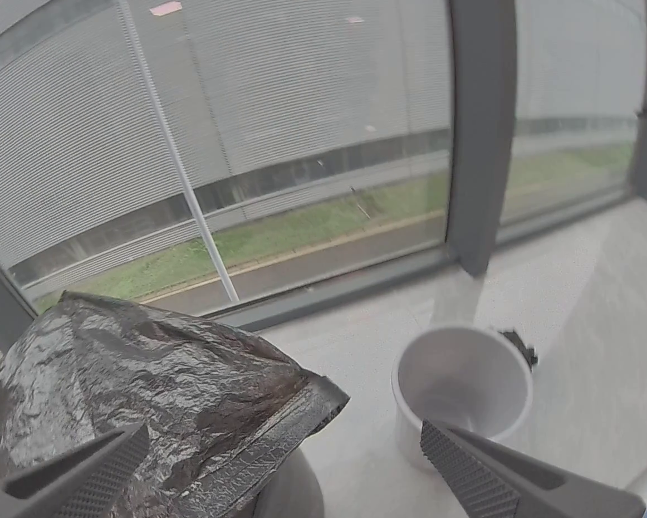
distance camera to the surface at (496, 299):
83.1 cm.
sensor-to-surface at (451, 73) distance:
66.8 cm.
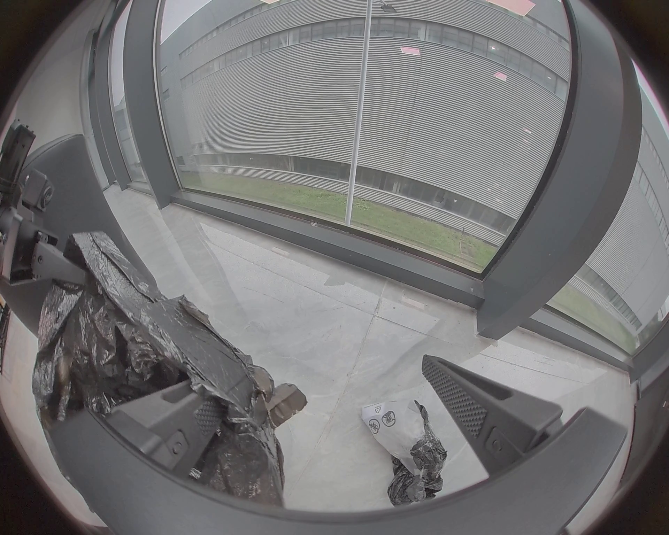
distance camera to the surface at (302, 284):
43.6 cm.
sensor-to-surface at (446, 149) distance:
28.4 cm.
